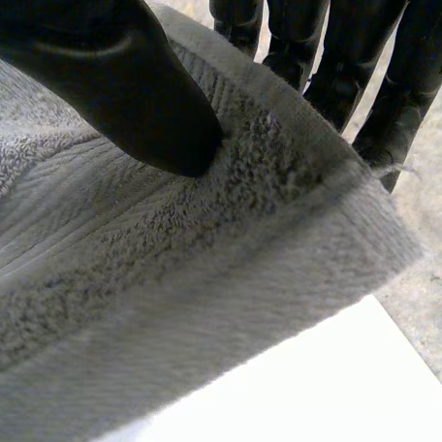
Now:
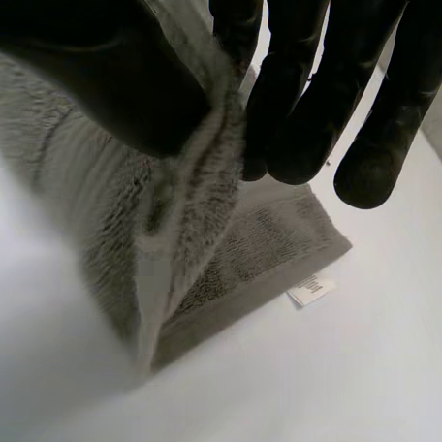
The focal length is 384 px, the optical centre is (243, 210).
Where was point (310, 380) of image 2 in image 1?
out of view
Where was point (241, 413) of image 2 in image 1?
out of view
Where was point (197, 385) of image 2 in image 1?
out of view
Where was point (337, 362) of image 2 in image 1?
out of view
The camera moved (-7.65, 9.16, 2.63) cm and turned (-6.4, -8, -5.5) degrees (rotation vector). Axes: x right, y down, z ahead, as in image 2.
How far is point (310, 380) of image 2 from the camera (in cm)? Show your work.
In image 1: out of view, so can't triangulate
Estimated depth ~ 28.4 cm
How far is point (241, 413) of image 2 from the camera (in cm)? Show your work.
In image 1: out of view, so can't triangulate
Estimated depth ~ 24.3 cm
